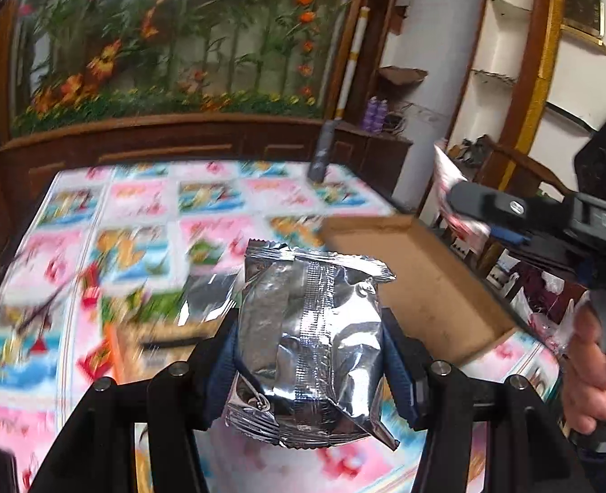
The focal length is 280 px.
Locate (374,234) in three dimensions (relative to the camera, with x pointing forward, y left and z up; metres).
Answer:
(0.504, -0.132, 0.022)

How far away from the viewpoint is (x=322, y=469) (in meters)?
0.179

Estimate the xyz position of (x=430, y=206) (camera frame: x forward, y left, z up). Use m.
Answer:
(1.484, -0.745, 0.229)

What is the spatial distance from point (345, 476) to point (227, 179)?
0.565 metres

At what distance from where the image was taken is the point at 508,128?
0.992 meters

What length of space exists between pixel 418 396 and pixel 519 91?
1522 mm

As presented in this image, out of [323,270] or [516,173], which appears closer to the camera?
[323,270]

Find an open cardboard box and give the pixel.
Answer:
[427,284]

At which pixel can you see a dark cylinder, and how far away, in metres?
[321,154], 0.626 metres

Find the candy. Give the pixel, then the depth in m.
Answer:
(446,172), 0.131 m

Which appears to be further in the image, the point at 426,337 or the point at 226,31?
the point at 226,31

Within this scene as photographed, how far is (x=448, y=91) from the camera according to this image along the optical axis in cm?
135.9

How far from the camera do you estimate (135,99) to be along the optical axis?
98.5cm

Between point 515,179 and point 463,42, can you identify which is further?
point 463,42

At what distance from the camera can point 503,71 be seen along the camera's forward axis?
38.60 inches

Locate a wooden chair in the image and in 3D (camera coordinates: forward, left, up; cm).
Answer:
(518, 172), at (75.5, -78.0, 26.5)

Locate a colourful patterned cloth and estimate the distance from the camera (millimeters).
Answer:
[139, 204], 440 millimeters

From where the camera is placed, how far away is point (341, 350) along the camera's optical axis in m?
0.092

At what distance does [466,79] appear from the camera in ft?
3.392

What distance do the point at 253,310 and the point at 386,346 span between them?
0.051 metres

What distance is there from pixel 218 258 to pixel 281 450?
26.0cm

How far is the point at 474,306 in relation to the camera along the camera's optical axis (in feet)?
1.243

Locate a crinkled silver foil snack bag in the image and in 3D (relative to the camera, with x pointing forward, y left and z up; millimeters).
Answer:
(308, 343), at (93, -2, -34)
